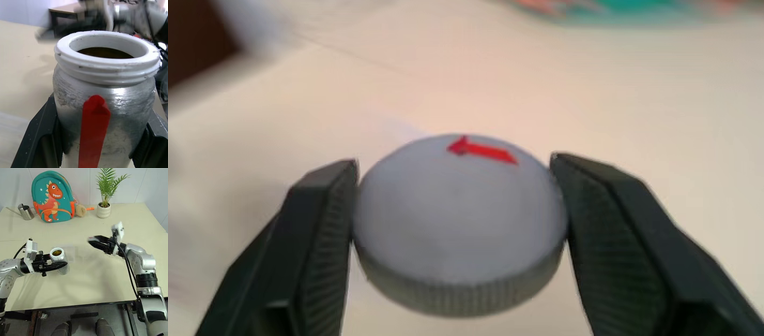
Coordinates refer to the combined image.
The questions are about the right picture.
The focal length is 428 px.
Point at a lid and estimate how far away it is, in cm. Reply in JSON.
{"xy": [458, 220], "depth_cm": 8.3}
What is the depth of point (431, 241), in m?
0.080
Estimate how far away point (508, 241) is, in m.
0.079
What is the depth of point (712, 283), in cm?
6.0
